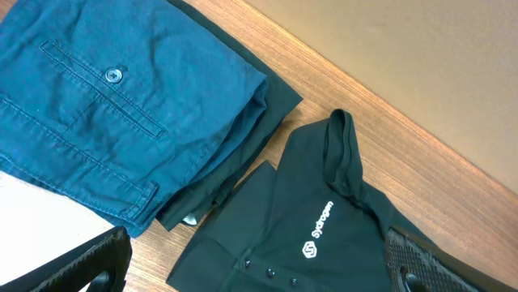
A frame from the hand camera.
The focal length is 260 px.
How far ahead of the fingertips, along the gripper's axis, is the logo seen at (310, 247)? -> Something like 21.4 centimeters.
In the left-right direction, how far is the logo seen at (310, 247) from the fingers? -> That's 7.6 centimeters to the right.
